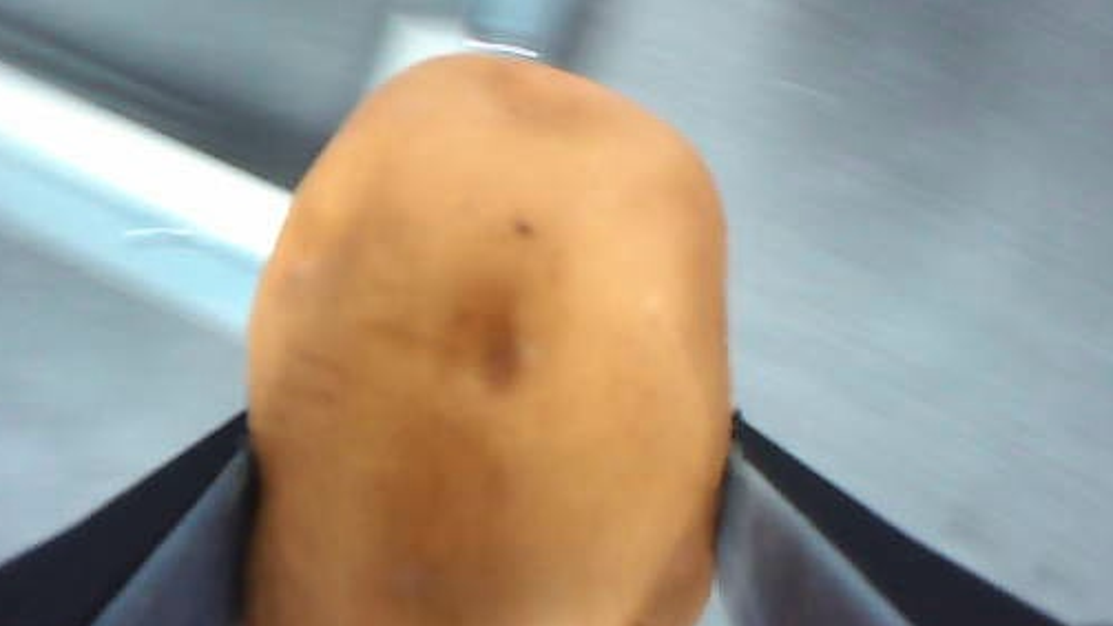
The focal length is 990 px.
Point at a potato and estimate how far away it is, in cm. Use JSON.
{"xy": [492, 377], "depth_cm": 10.1}
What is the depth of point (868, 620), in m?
0.097
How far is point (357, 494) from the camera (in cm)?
10.2
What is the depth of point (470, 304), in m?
0.101
